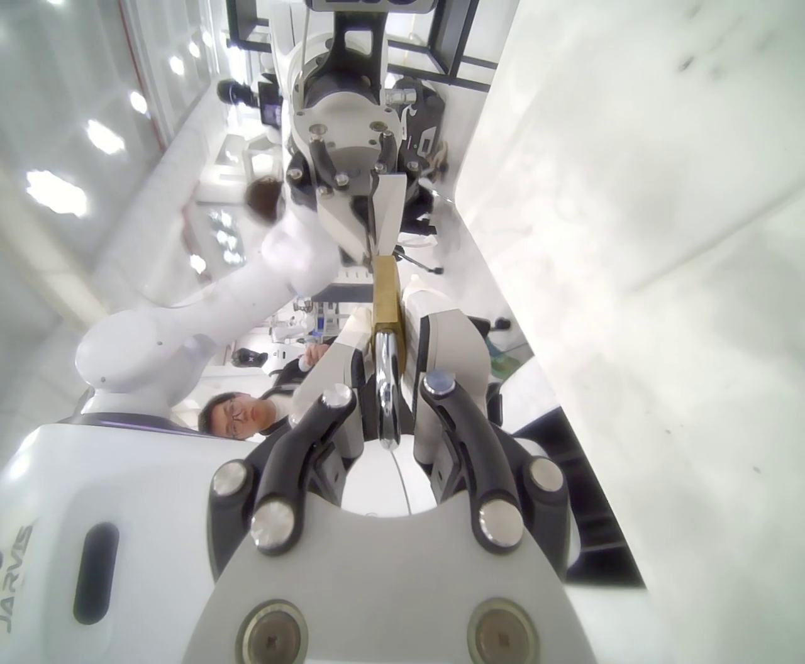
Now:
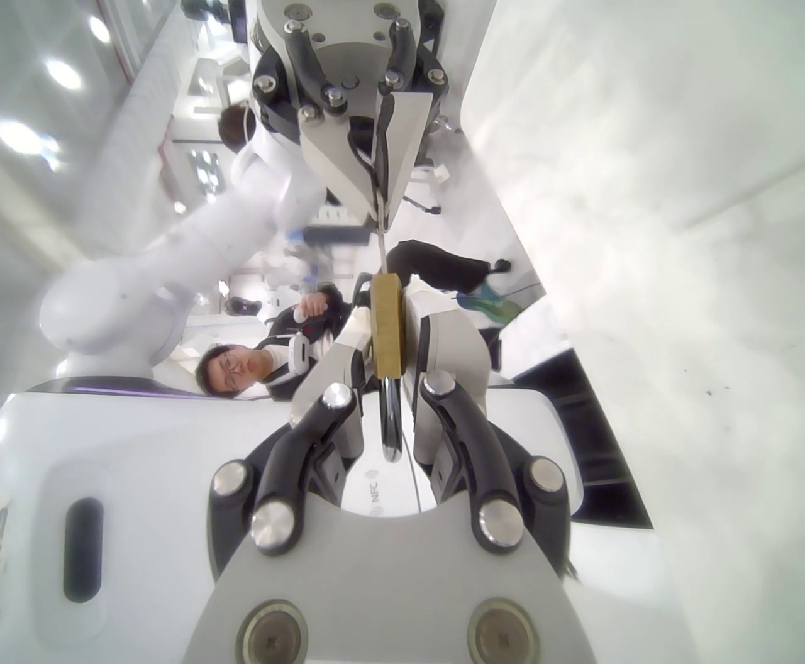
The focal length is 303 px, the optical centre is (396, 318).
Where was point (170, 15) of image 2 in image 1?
[204, 95]
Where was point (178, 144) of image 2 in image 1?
[201, 206]
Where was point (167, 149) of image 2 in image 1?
[190, 210]
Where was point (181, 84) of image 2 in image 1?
[209, 154]
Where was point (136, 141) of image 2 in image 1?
[163, 201]
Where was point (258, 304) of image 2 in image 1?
[264, 356]
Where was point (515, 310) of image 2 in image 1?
[514, 366]
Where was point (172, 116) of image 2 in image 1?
[198, 181]
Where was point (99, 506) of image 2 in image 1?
[115, 531]
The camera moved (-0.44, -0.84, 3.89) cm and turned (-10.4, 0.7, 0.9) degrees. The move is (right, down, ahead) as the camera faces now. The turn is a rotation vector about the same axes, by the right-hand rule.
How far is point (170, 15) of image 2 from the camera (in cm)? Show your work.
In image 1: (204, 95)
Lens distortion: too large to triangulate
Depth ≈ 352.3 cm
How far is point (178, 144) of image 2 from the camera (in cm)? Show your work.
In image 1: (201, 206)
Lens distortion: too large to triangulate
Depth ≈ 388.9 cm
